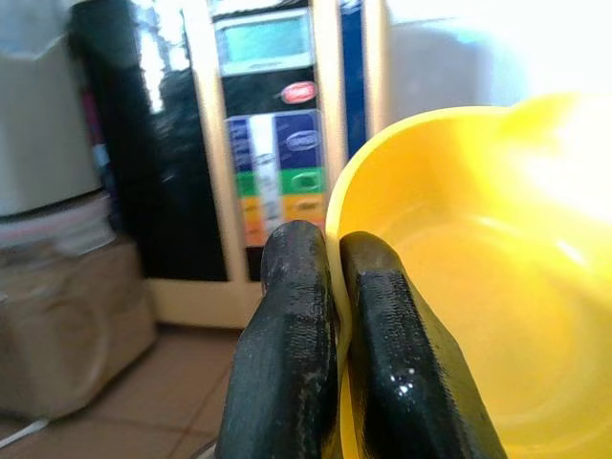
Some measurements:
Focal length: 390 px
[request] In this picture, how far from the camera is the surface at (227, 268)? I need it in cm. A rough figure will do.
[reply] 32 centimeters
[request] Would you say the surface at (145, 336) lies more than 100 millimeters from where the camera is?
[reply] Yep
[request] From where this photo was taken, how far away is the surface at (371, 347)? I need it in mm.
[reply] 61 millimeters
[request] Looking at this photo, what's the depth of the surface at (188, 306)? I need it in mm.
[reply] 341 millimeters
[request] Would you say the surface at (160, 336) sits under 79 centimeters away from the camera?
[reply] Yep
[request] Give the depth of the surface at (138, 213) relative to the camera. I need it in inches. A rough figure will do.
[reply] 13 inches
